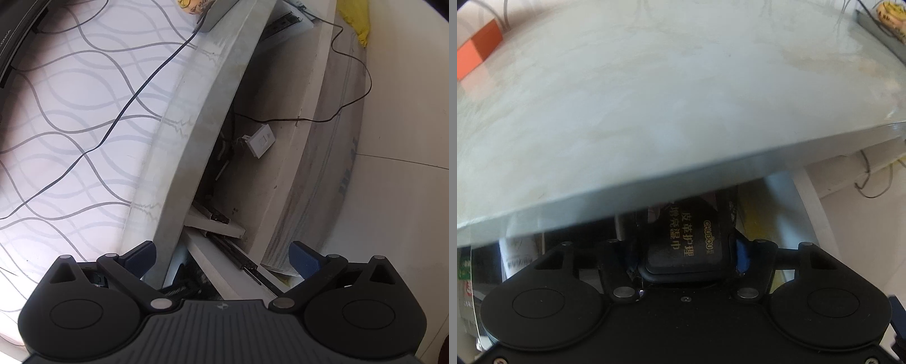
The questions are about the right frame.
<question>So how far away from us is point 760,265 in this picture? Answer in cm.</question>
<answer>8.3</answer>
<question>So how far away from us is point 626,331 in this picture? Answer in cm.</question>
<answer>4.5</answer>
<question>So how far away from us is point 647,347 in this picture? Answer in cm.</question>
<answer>4.0</answer>
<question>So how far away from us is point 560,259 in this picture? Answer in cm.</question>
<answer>8.4</answer>
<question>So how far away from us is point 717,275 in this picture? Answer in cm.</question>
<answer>11.3</answer>
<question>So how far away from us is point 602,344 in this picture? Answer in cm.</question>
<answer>3.9</answer>
